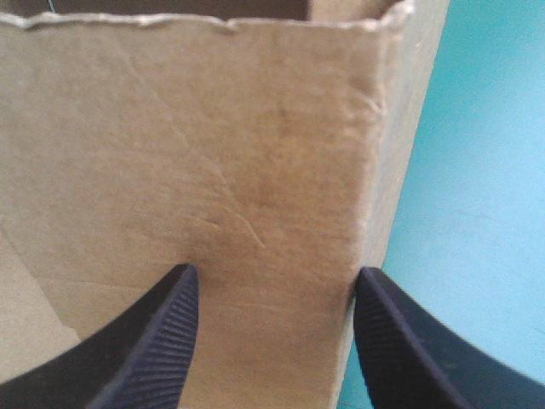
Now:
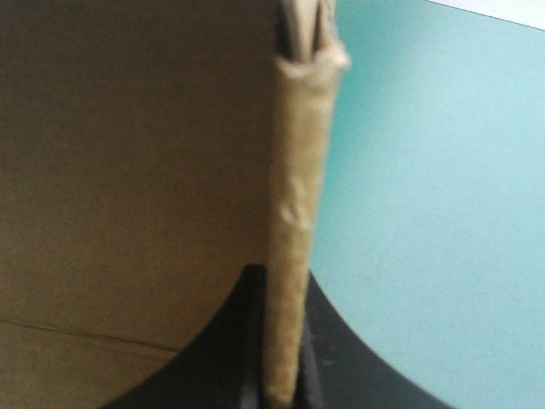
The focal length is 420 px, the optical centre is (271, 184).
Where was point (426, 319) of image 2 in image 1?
[516, 193]
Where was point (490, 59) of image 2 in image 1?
out of view
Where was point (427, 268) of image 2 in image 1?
[530, 151]
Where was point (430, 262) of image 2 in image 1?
[535, 146]
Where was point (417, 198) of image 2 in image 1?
[538, 86]
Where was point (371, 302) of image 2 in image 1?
[464, 174]
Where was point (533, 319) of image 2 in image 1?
out of view
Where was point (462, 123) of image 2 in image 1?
out of view
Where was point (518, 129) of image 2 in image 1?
out of view
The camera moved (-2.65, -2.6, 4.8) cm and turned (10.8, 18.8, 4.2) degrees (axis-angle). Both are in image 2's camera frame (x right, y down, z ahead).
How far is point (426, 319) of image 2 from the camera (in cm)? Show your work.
In image 1: (516, 193)
Lens distortion: small
With the camera's turn undone = (516, 193) rotated by (-10.8, -18.8, -4.2) degrees = (361, 257)
Shift in x = 361 - 426 = -65 px
Pixels from centre = 361 - 271 = 90 px
Depth = (focal length * move right - pixels from centre * move ahead) / shift = (420 * (-2.65) - 90 * 4.8) / (-65) = (-1113 - 432) / (-65) = -1545 / (-65) = 23.8 cm
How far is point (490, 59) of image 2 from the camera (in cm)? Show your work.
In image 1: out of view, so can't triangulate
Depth by eye ~ 40.0 cm
